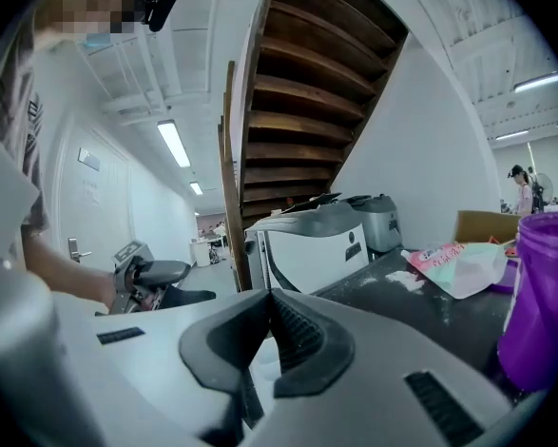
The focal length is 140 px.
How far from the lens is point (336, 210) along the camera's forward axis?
0.621m

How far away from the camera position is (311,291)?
550mm

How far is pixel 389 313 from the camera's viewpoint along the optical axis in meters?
0.213

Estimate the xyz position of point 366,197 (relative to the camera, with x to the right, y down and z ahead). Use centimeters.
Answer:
(75.6, -22.2, 112.5)

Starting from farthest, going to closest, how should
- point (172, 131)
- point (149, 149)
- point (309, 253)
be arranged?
1. point (149, 149)
2. point (172, 131)
3. point (309, 253)

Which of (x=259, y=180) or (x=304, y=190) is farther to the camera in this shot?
(x=304, y=190)

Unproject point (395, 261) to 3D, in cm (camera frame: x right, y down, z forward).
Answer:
(39.7, 12.9, 40.6)

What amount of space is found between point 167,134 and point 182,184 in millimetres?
2813

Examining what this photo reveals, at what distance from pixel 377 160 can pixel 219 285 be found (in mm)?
3137

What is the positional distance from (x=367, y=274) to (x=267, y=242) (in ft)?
1.495

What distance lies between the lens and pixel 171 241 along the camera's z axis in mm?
2496

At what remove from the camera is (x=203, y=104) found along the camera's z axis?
51.95 inches

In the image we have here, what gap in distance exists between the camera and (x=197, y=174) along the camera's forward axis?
3.264 metres

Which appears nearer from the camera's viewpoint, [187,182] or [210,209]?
[187,182]

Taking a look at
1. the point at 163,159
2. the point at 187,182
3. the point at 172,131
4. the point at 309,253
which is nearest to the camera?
the point at 309,253

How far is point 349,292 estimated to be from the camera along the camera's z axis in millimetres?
323

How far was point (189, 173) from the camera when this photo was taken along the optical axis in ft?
10.218

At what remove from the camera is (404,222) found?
3.457 feet

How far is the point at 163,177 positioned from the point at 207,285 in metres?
2.406

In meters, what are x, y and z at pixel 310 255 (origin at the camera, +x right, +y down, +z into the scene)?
(0.124, 0.126, 0.553)

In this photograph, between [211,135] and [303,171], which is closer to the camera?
[303,171]

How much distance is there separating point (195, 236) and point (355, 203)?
494.5cm

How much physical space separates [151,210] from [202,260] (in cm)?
261.3
